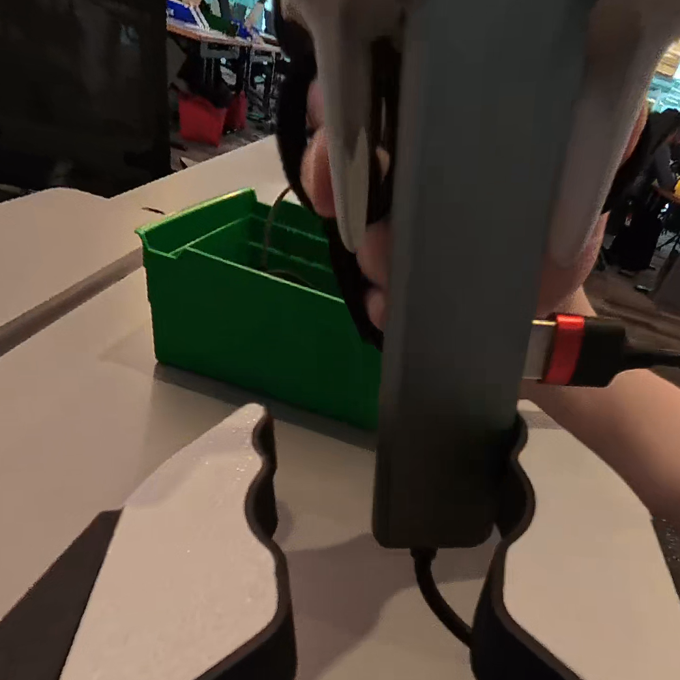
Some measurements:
How do the spot at pixel (x=25, y=130) and the spot at pixel (x=619, y=289) compare, which is closer to the camera? Answer in a sentence.

The spot at pixel (x=25, y=130) is closer.

Give the 3D distance separating the spot at pixel (x=398, y=414) and the spot at pixel (x=68, y=590). Tell me briefly.

Just about 0.06 metres.

what depth is the spot at pixel (x=652, y=128) at
Answer in a sentence.

The camera is 2.02 metres from the spot at pixel (x=652, y=128).

Any idea how far the spot at pixel (x=652, y=128) is from the spot at pixel (x=619, y=289)? Tell me briefly.

Approximately 2.41 metres.

What distance separates the spot at pixel (x=291, y=393) from the camera? Tell me briefly.

About 0.42 metres from the camera.

I want to know how far the spot at pixel (x=115, y=61) is from the camera. Answer in a sentence.

Its depth is about 1.48 metres.

What depth does the camera see the spot at pixel (x=68, y=590) at? Answer in a sentence.

It's about 0.07 metres away.

Measure how far the spot at pixel (x=115, y=61) and the spot at pixel (x=291, y=393) are from each other. Answer in a sentence.

They're about 1.34 metres apart.

